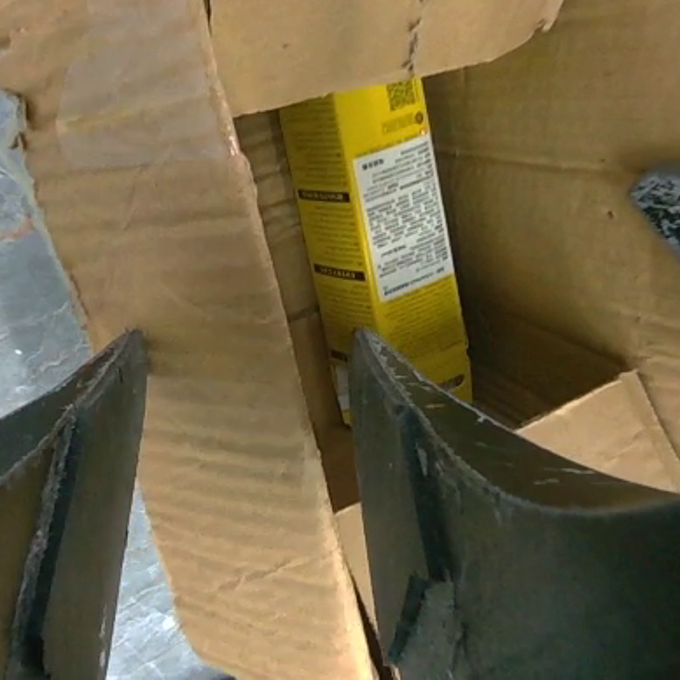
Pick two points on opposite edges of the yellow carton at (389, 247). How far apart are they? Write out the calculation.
Actual size ≈ 5.1 cm
Endpoints: (310, 263), (447, 237)
Size in pixels = √((447 − 310)² + (263 − 237)²) = 139 px
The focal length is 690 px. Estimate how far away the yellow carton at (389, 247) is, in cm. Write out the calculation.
Distance from the camera = focal length × actual size / size in pixels = 690 × 5.1 / 139 = 25.3 cm
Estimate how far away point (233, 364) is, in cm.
14.0
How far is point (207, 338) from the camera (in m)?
0.141
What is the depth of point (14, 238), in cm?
23.9
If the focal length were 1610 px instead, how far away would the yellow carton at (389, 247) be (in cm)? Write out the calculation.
Distance from the camera = focal length × actual size / size in pixels = 1610 × 5.1 / 139 = 59.1 cm
